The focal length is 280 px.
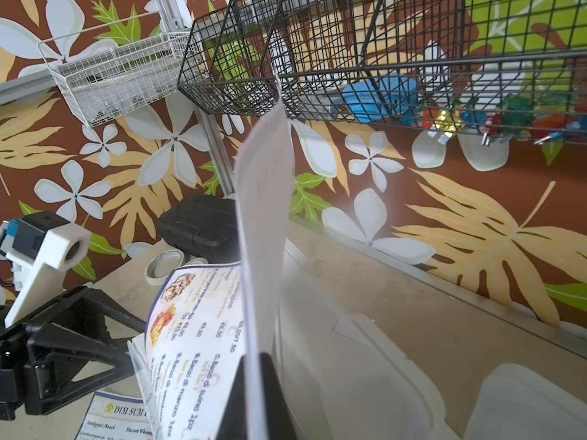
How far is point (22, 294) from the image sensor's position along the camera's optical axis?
204mm

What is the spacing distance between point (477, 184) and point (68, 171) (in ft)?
2.46

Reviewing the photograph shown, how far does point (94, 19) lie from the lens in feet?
1.72

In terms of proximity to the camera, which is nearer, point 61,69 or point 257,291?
point 257,291

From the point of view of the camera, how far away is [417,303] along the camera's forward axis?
0.44 metres

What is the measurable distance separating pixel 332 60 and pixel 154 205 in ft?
1.87

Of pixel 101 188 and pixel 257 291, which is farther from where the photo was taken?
pixel 101 188

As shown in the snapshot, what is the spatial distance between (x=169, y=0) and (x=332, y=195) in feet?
1.81

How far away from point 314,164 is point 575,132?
1.345ft

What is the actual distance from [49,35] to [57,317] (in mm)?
560

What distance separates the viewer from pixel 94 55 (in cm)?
51.6

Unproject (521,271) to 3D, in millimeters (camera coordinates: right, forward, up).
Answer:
(277, 398, -58)

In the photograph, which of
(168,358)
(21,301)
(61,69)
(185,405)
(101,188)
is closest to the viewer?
(185,405)

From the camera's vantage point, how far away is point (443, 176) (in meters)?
0.40

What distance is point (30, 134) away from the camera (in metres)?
0.50

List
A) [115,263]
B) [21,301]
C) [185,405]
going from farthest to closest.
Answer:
1. [115,263]
2. [21,301]
3. [185,405]

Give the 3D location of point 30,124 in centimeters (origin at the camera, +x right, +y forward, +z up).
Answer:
(-53.2, 49.4, 18.1)

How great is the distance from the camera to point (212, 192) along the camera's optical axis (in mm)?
850

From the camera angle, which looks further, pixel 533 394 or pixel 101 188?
pixel 101 188

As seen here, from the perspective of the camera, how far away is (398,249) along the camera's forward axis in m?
0.53

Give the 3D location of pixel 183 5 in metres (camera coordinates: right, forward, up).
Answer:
(-0.247, 0.585, 0.448)

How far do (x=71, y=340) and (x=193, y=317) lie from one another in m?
0.14

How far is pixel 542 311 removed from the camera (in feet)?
1.33
